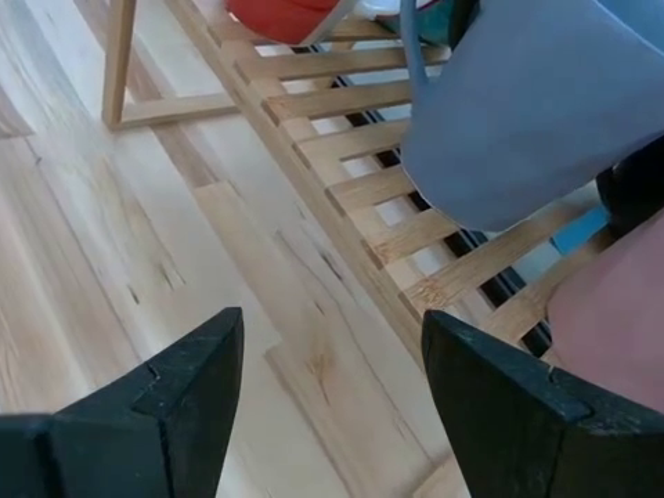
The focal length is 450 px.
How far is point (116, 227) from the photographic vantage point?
330 millimetres

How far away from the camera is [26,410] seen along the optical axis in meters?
0.245

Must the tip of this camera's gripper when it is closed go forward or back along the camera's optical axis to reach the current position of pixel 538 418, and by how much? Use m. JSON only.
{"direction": "back", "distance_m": 0.043}

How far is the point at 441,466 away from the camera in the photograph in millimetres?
354

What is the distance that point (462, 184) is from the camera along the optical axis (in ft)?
0.695

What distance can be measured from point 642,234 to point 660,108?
0.054m

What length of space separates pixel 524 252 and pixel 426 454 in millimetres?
197

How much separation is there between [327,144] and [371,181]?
0.091 feet

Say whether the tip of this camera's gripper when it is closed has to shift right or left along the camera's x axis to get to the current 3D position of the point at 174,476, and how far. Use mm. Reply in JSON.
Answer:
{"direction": "left", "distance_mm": 24}

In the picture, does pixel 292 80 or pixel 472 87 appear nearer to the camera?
pixel 472 87

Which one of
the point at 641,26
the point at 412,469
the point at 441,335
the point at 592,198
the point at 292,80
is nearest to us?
the point at 441,335

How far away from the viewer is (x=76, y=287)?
293mm

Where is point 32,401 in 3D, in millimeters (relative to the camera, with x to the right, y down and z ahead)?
(-175, 89, 248)

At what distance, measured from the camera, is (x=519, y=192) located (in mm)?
205

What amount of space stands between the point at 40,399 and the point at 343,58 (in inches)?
10.58

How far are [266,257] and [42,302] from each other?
0.169 meters

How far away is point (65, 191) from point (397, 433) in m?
0.316

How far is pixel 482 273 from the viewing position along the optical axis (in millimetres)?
218

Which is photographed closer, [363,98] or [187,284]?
[363,98]

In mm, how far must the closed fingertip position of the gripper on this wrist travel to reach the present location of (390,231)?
101

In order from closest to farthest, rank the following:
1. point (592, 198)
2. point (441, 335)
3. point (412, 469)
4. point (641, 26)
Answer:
point (441, 335) < point (641, 26) < point (592, 198) < point (412, 469)

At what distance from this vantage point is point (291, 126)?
8.33 inches

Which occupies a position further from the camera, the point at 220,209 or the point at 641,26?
the point at 220,209

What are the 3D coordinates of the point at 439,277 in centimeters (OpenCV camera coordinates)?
(4.7, 1.2, 20.2)

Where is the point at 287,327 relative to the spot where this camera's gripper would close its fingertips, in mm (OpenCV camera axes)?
(-38, 42, 244)

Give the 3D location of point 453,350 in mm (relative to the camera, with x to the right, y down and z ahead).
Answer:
(24, 20, 91)

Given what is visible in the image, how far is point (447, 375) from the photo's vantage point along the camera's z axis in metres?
0.094
